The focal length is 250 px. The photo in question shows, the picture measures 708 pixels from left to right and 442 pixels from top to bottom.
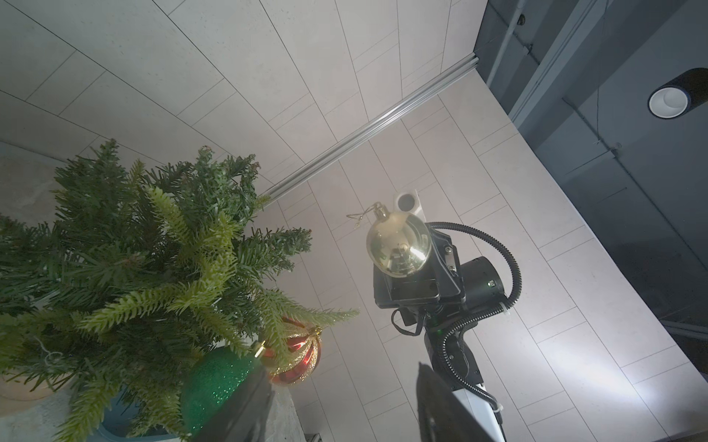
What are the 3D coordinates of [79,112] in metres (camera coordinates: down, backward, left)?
(-0.188, -0.419, 0.450)

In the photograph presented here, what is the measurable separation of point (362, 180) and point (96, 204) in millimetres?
676

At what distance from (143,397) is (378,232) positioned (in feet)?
0.72

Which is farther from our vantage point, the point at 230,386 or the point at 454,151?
the point at 454,151

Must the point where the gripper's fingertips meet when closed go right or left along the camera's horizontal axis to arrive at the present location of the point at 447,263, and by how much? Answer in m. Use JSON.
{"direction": "right", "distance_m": 0.116}

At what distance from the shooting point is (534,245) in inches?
26.30

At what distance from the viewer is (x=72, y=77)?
37.8 centimetres

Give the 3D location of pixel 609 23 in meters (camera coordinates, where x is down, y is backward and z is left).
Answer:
(-1.272, -1.625, -1.733)

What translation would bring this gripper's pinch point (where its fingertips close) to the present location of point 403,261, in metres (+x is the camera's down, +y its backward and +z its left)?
(-0.024, -0.125, -0.052)

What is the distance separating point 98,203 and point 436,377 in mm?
280

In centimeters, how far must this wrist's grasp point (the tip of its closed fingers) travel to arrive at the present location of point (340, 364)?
73.9

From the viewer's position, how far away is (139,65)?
0.40m

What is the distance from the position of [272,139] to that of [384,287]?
53.6 cm

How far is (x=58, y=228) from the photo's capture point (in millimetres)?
221

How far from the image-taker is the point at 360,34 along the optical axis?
1.751 feet

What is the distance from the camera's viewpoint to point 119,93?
42.3cm

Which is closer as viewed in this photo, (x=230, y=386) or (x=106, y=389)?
(x=230, y=386)

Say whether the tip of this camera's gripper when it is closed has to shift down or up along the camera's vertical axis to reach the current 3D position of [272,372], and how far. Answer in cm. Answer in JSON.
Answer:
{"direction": "down", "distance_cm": 4.6}

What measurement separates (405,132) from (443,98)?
0.489 ft

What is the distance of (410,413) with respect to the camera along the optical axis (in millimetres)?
689

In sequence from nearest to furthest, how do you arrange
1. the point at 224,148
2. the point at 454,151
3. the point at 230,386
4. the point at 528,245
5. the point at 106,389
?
the point at 230,386, the point at 106,389, the point at 224,148, the point at 528,245, the point at 454,151

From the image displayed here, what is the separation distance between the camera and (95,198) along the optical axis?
0.21 meters

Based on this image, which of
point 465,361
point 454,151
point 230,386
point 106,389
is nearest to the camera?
point 230,386

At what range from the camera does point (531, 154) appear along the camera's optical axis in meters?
0.70

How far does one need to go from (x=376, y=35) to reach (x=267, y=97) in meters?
0.28

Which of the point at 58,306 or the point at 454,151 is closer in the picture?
the point at 58,306

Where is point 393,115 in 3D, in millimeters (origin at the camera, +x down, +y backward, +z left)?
(-345, -794, -154)
